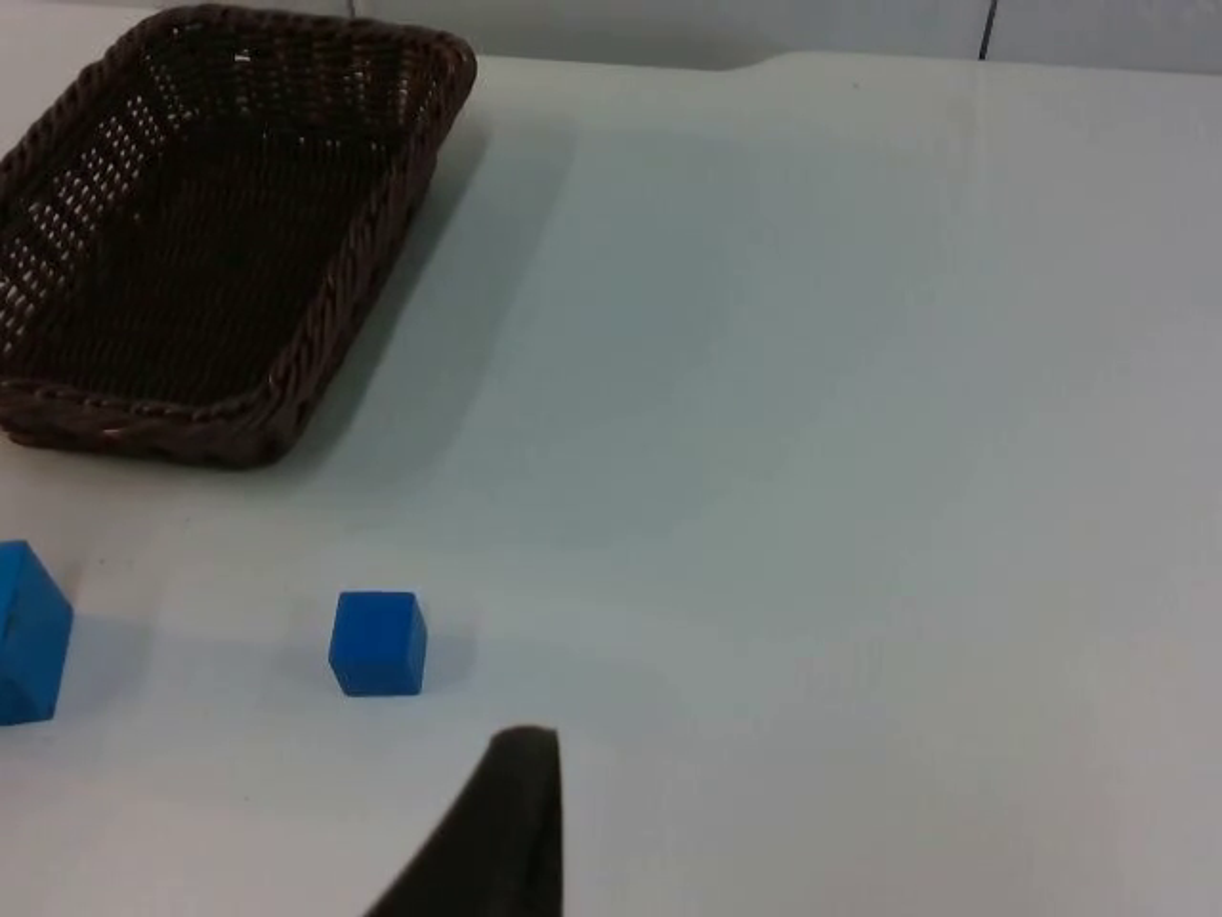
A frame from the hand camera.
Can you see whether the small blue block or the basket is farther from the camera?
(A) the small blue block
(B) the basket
B
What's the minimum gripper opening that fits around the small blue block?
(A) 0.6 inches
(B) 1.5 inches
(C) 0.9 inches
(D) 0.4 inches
B
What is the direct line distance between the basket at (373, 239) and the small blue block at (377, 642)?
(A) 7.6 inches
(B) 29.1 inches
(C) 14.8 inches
A
